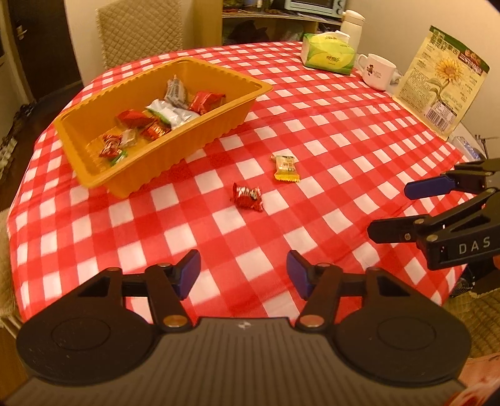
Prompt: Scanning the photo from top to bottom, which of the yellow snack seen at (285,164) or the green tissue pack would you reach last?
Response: The yellow snack

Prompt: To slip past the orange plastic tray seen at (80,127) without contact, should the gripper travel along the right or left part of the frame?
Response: Right

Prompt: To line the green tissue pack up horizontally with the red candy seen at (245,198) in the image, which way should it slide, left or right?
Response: Left

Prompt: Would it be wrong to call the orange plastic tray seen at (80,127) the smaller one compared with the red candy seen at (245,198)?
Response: Yes

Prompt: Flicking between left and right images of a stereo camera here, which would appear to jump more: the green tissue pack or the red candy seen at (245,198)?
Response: The red candy

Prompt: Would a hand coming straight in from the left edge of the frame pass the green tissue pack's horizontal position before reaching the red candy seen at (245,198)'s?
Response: No

